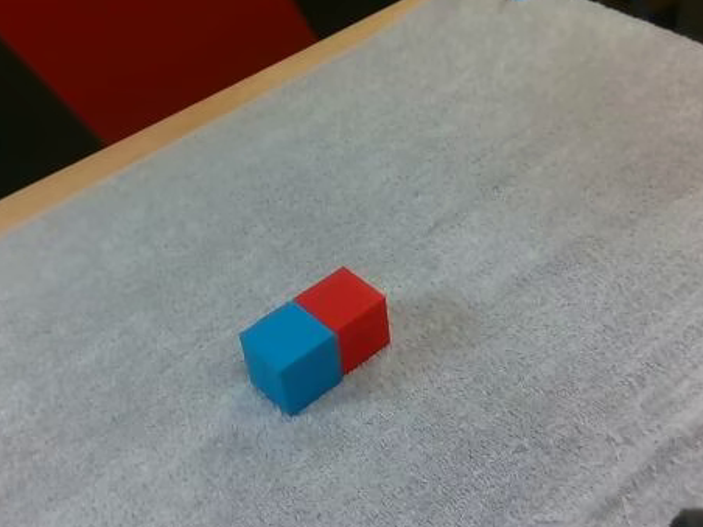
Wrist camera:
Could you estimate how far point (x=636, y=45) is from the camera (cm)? 74.9 centimeters
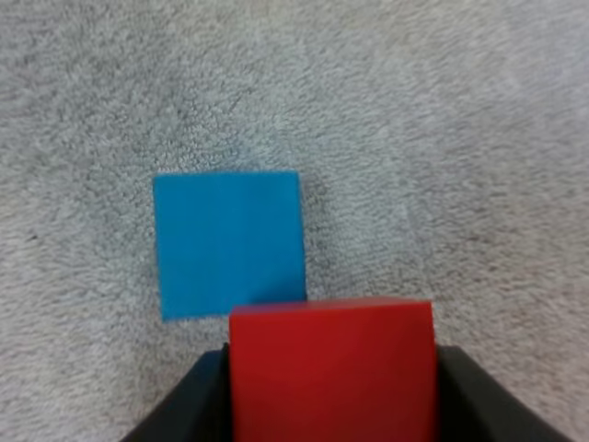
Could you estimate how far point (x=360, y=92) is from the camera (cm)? 19.2 centimeters
